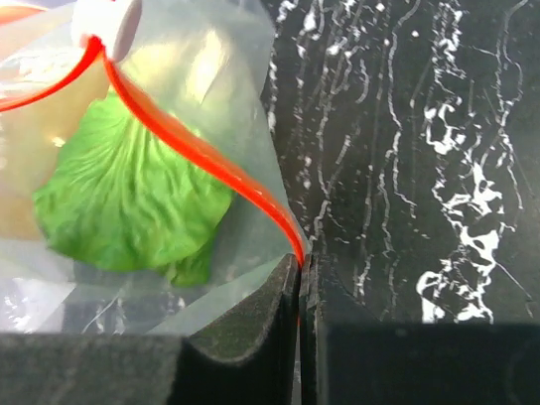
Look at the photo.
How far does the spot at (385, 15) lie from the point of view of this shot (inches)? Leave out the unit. 14.8
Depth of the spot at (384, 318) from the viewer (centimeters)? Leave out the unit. 33.7
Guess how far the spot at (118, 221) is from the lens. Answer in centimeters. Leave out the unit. 20.2
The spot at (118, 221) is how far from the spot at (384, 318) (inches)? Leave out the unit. 8.9
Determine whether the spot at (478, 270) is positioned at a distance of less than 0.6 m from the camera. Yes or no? yes
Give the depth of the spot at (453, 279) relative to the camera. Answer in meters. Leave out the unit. 0.304
